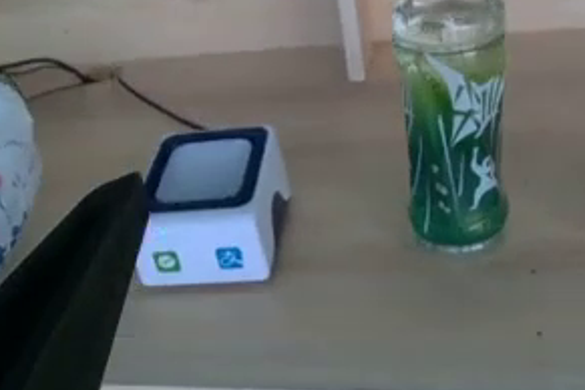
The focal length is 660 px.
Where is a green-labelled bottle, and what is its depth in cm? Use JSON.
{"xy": [451, 55], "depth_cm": 36.3}
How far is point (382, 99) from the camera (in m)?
0.64
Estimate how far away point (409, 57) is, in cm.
37.4
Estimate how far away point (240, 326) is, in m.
0.41
